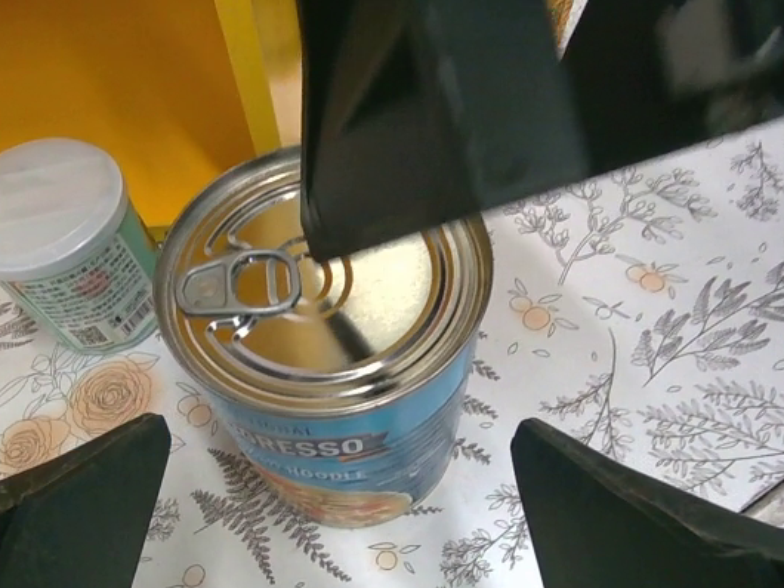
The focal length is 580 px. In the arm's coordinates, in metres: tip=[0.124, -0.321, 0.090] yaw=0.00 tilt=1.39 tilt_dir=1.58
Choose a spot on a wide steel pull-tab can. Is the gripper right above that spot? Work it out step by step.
Wide steel pull-tab can: at (330, 366)
Going straight down, the gripper lands at: (332, 435)
Gap right in the image ≈ 0.001 m
Gap up in the image ≈ 0.008 m
Image right, in the arm's axes = (cos(yaw), sin(yaw)) = (cos(0.00), sin(0.00)) = (1.000, 0.000)
Image up, in the arm's axes = (-sin(yaw), cos(yaw)) = (0.000, 1.000)
Move = gap right × image right + gap up × image up = 0.001 × (1.000, 0.000) + 0.008 × (0.000, 1.000) = (0.001, 0.008) m
Target = tip + move = (0.124, -0.321) + (0.001, 0.008) = (0.125, -0.313) m
Length of the move = √(0.001² + 0.008²) = 0.008 m
Lined up (within 0.02 m)? 0.008 < 0.02, so yes
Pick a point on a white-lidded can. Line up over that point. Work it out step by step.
White-lidded can: at (46, 222)
Going straight down, the gripper lands at: (332, 435)
Gap right in the image ≈ -0.110 m
Gap up in the image ≈ 0.096 m
Image right, in the arm's axes = (cos(yaw), sin(yaw)) = (cos(0.00), sin(0.00)) = (1.000, 0.000)
Image up, in the arm's axes = (-sin(yaw), cos(yaw)) = (0.000, 1.000)
Move = gap right × image right + gap up × image up = -0.110 × (1.000, 0.000) + 0.096 × (0.000, 1.000) = (-0.110, 0.096) m
Target = tip + move = (0.124, -0.321) + (-0.110, 0.096) = (0.014, -0.225) m
Length of the move = √((-0.110)² + 0.096²) = 0.146 m
Lined up to begin with (within 0.02 m)? 0.146 ≥ 0.02, so no
